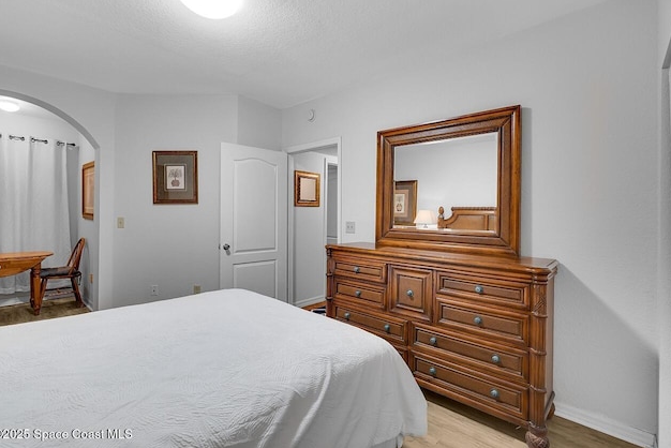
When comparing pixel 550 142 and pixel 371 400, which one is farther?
pixel 550 142

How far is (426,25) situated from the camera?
2.21 m

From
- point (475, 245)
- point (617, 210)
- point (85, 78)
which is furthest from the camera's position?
point (85, 78)

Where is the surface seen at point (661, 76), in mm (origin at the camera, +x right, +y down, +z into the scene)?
(1686, -762, 1732)

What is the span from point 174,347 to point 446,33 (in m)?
2.49

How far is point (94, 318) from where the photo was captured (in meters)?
1.68

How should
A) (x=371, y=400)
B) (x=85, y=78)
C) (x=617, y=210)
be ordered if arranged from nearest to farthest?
(x=371, y=400), (x=617, y=210), (x=85, y=78)

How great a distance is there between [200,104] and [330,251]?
90.2 inches

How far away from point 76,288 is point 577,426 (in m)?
5.39

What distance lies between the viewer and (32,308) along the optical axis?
13.7 feet

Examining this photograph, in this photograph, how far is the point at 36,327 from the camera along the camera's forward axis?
1556mm

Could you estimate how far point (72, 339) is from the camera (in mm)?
1408

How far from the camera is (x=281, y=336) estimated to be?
1.46 m

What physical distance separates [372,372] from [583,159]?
1.81 meters

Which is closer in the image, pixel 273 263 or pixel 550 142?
pixel 550 142

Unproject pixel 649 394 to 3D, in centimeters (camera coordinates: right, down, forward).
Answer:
(171, 93, 182)

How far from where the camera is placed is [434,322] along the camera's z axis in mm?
2138

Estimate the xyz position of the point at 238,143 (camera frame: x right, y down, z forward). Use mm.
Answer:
(-1075, -896, 3677)

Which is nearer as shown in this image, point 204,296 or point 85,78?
point 204,296

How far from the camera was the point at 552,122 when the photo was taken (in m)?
2.12

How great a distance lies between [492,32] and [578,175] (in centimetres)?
111

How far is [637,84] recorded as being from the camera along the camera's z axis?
6.09 feet

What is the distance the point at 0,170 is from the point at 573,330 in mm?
6364
